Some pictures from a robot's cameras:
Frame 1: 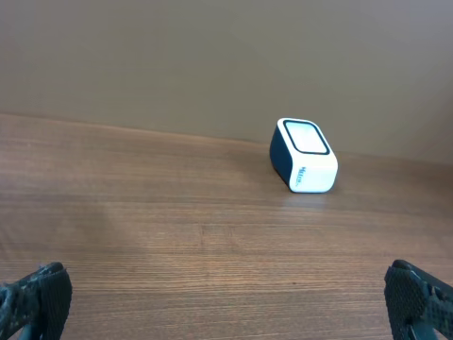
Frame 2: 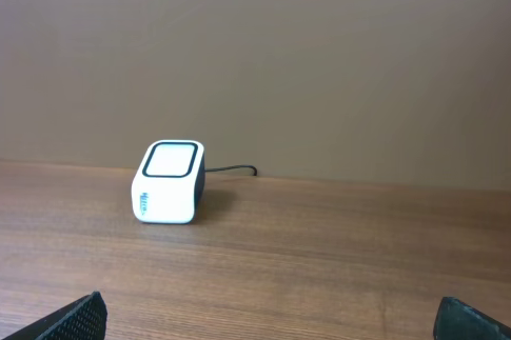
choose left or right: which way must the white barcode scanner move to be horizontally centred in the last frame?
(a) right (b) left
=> a
